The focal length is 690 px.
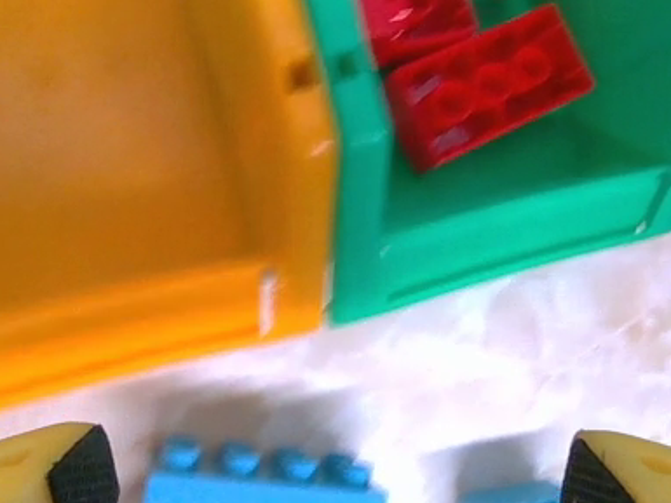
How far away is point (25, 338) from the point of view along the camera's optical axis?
0.157m

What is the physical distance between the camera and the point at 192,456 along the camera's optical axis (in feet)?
0.589

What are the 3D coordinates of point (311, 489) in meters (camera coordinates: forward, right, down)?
(0.183, -0.006, 0.062)

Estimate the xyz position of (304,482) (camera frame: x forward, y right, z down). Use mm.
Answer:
(186, -8, 62)

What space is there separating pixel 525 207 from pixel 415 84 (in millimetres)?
52

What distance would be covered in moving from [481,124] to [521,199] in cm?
3.6

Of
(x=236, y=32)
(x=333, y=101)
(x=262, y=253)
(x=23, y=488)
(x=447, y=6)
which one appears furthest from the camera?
(x=447, y=6)

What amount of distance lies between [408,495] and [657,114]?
0.463 feet

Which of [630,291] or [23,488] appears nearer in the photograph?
[23,488]

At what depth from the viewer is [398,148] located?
0.225 metres

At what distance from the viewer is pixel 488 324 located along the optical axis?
235 mm

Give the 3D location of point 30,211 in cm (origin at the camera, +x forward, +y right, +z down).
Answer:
(19.8, -8.9, -1.2)

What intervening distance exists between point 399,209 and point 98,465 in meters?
0.149

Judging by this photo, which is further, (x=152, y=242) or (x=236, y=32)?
(x=152, y=242)

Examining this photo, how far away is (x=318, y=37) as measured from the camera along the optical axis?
0.144 meters

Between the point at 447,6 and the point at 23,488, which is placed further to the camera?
the point at 447,6

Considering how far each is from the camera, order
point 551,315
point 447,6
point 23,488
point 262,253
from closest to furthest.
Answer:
point 23,488
point 262,253
point 447,6
point 551,315

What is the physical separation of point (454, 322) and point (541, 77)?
85 mm

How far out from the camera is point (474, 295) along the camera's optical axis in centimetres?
23.4

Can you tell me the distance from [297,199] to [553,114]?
132mm

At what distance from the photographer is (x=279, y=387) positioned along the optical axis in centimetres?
21.5

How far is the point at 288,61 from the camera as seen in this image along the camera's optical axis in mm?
142

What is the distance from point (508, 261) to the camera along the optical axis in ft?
0.655
